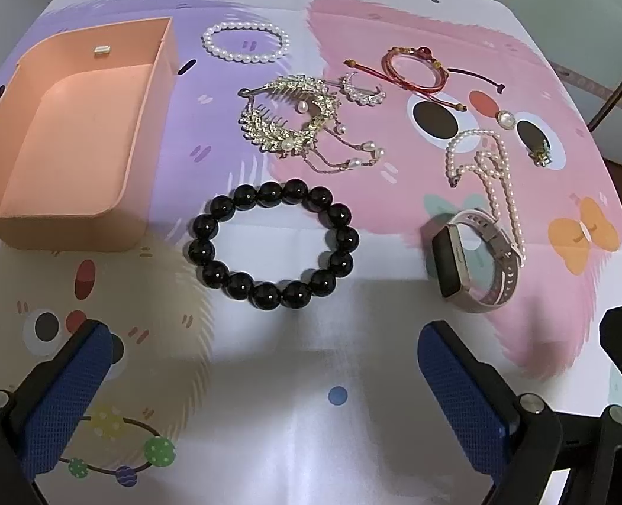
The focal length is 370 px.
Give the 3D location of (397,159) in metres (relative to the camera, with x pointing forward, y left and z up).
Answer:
(0.253, -0.064, 0.066)

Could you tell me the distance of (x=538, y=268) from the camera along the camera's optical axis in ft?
0.77

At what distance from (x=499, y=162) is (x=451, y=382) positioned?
237 millimetres

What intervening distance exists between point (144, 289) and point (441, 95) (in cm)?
28.5

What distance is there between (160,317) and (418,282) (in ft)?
0.50

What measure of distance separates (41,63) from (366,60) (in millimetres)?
289

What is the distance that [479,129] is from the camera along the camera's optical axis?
0.28 m

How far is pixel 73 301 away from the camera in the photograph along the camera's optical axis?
182mm

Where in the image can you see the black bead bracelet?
(273, 243)

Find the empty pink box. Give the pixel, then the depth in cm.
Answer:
(68, 140), 22.1 cm

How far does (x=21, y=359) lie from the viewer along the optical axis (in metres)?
0.16

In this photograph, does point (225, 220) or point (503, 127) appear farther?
point (503, 127)

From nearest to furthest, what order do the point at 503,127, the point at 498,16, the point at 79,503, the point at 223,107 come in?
the point at 79,503 → the point at 223,107 → the point at 503,127 → the point at 498,16

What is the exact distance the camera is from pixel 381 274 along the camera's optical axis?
217 millimetres

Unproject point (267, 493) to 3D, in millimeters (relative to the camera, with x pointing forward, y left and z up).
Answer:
(162, 18, -128)

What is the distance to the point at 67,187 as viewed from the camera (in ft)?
0.68

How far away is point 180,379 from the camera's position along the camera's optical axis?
7.01 inches

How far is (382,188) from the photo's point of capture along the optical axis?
0.790 ft

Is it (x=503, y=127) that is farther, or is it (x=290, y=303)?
(x=503, y=127)
